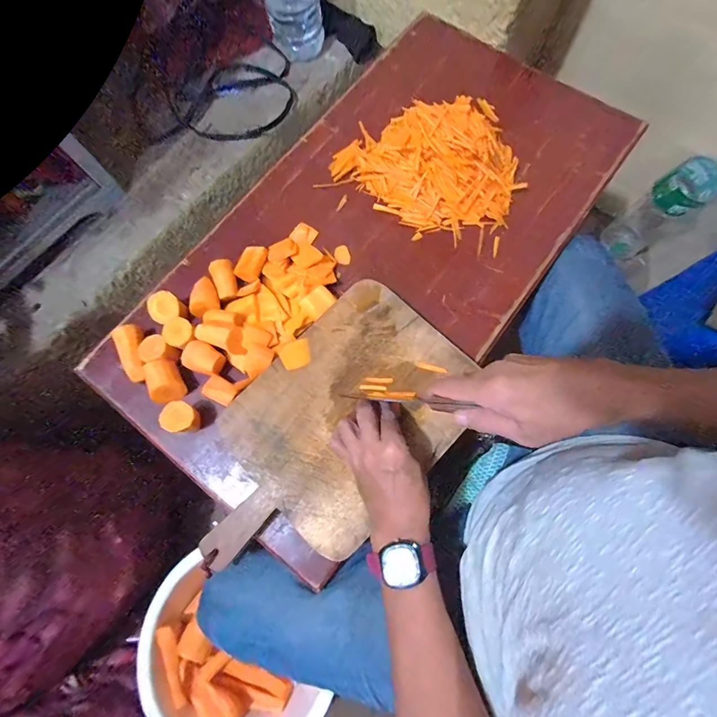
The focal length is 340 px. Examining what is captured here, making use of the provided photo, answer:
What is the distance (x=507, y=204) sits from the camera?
20.39 inches

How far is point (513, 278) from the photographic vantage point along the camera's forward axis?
50.5 cm

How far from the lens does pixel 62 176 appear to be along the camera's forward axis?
1.835 feet

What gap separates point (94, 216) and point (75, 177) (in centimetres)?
6.1

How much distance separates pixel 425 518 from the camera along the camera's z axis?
0.346 meters

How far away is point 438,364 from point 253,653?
40.6 centimetres

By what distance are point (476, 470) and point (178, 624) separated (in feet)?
2.070

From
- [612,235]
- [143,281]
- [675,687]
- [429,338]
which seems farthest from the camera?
[612,235]

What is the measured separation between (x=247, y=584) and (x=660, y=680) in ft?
1.341

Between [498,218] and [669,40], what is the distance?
0.479 meters

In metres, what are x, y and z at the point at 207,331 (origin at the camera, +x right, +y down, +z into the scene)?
(-0.200, -0.036, 0.457)

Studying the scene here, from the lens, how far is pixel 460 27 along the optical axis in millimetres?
625

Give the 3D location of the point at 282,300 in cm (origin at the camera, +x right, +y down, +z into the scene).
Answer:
(-10.8, -8.2, 48.6)

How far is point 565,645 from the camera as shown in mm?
195

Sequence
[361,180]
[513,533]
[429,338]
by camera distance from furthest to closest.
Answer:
[361,180] → [429,338] → [513,533]

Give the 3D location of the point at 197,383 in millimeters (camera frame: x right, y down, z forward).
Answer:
(-225, 34, 480)

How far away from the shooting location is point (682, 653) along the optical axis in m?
0.152

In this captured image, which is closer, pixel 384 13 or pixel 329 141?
pixel 329 141

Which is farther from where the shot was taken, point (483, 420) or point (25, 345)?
point (25, 345)

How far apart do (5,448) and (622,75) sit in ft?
4.255

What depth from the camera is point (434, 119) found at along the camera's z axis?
0.480m

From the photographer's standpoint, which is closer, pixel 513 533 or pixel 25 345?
pixel 513 533

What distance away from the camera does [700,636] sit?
0.152 meters
